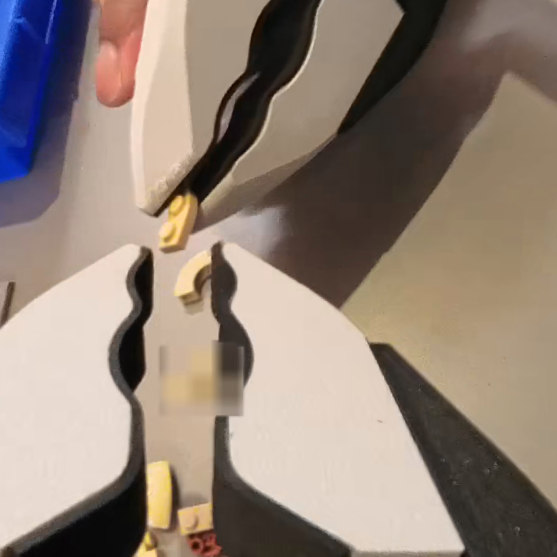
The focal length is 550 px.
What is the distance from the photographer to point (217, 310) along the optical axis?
0.120 meters

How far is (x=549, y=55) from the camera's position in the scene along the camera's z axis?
0.235 meters

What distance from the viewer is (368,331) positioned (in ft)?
0.657

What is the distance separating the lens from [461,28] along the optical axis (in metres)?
0.251

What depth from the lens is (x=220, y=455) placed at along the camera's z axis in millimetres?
73

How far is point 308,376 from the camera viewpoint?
0.089 meters
